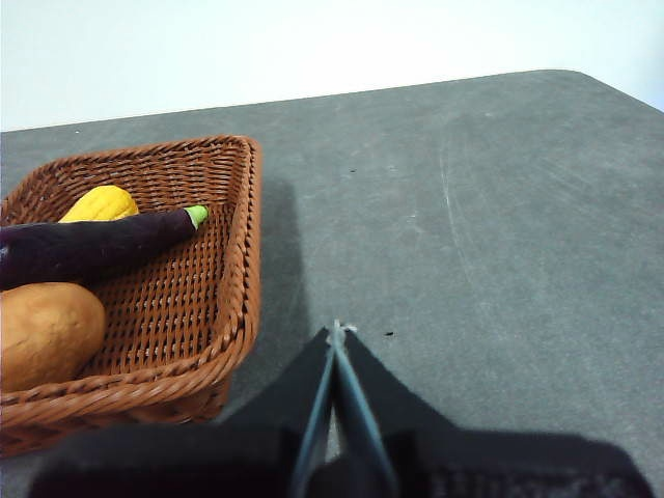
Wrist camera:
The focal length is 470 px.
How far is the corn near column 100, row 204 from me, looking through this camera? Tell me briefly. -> The camera sees the corn near column 100, row 204 at a depth of 13.7 in.
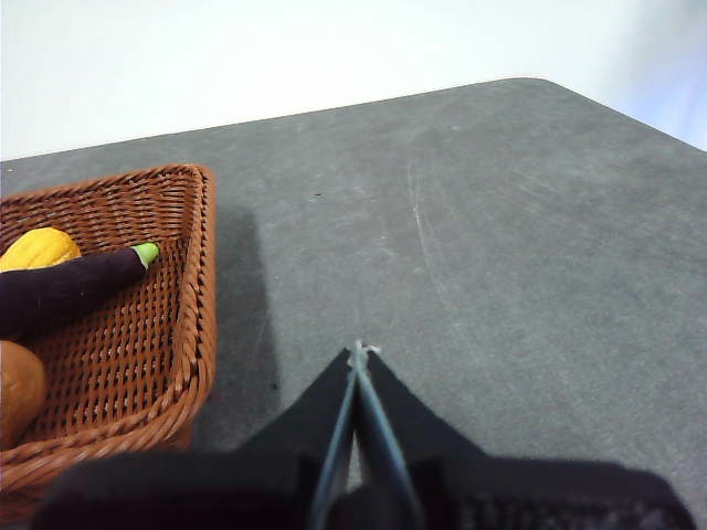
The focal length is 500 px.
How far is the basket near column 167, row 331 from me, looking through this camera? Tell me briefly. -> The camera sees the basket near column 167, row 331 at a depth of 12.5 in.
